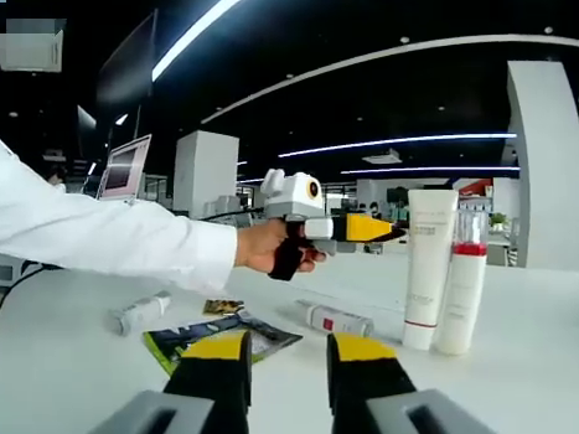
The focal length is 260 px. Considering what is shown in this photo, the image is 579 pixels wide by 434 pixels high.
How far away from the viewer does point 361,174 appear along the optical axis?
5.844m

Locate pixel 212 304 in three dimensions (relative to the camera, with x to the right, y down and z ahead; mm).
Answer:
(-128, 145, 406)

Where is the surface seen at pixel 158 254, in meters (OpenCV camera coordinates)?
(-0.156, 0.045, 0.281)

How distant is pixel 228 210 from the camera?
425.0 cm

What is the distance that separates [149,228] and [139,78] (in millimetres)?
734

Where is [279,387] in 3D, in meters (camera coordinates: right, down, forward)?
(-0.009, 0.154, 0.200)

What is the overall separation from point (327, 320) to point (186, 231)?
0.212m

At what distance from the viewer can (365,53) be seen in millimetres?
2425

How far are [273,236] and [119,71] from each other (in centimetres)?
100.3

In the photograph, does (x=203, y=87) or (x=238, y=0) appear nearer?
(x=238, y=0)

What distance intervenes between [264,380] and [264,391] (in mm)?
18

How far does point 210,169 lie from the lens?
4892mm

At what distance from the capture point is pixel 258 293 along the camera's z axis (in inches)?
19.36

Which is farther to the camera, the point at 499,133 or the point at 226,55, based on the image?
the point at 499,133

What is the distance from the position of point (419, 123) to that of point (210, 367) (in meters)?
4.758

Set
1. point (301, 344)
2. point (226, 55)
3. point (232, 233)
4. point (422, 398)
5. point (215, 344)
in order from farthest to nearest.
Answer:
point (226, 55)
point (232, 233)
point (301, 344)
point (215, 344)
point (422, 398)

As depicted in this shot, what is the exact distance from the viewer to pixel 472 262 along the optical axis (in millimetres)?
219

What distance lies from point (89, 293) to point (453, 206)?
1.928 ft

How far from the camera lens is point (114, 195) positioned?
859mm

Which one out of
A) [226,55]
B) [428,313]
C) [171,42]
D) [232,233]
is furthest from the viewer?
[226,55]

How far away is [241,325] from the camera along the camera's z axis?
32.4 cm

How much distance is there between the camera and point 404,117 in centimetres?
382.0

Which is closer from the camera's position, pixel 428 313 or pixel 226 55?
pixel 428 313
